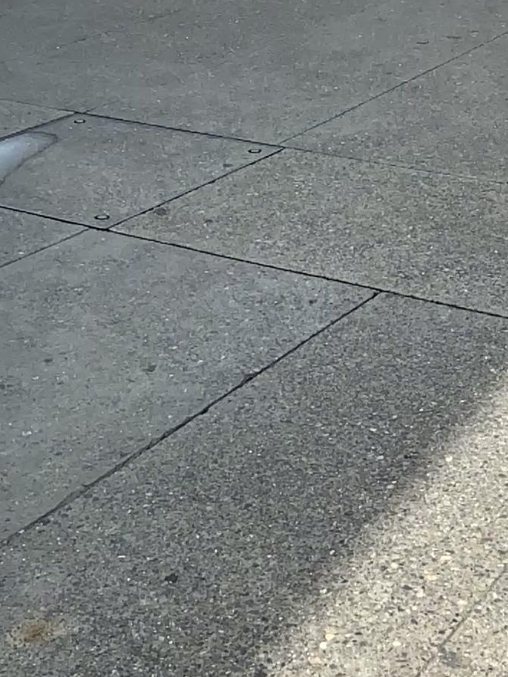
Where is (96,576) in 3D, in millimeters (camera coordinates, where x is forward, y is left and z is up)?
(2517, 330, -496)

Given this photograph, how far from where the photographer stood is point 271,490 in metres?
2.79

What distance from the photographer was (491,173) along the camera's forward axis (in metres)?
4.96

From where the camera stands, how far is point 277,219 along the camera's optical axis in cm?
454

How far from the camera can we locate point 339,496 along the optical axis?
2.76m

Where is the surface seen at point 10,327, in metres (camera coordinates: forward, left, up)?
(3.71, 0.73, 0.03)

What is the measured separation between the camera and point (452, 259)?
4.13 metres

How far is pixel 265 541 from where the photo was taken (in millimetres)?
2597

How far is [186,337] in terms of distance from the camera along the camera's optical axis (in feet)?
11.8

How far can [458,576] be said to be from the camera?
2.45 m

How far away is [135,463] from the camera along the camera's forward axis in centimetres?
294
